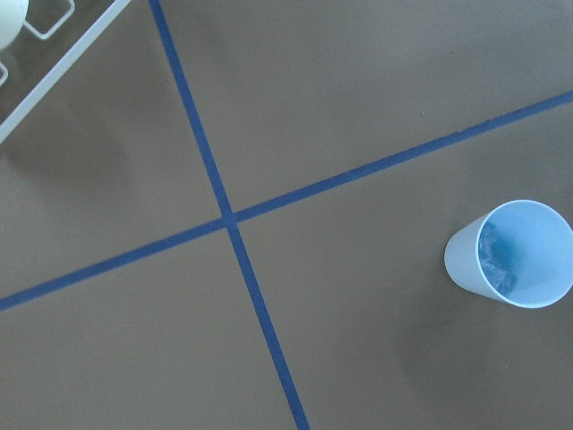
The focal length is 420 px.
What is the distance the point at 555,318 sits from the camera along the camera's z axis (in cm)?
37.6

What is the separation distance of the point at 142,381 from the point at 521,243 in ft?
1.116

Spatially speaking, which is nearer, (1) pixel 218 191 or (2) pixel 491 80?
(1) pixel 218 191

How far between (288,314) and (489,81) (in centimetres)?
29.7

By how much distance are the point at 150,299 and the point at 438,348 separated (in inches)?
10.08

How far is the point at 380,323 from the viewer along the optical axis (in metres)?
0.369

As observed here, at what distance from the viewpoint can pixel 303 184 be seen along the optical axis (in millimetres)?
384

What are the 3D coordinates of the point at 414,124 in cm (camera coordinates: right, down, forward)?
(12.1, -8.8, 39.7)

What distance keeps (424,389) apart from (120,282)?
281mm

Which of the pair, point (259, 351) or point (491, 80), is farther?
point (491, 80)

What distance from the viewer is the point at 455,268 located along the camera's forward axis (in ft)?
1.167

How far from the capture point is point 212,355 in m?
0.359

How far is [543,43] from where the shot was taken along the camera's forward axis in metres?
0.416

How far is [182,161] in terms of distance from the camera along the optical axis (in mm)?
383

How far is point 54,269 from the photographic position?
0.364 m

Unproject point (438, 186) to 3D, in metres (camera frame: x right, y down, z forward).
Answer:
(0.141, -0.029, 0.389)

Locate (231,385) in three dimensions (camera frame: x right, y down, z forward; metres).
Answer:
(-0.047, 0.144, 0.356)

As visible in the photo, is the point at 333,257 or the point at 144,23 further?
the point at 144,23

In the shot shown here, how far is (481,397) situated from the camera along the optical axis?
14.28 inches

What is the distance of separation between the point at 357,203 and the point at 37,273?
29.1 centimetres

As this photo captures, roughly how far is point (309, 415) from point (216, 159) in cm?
23.9
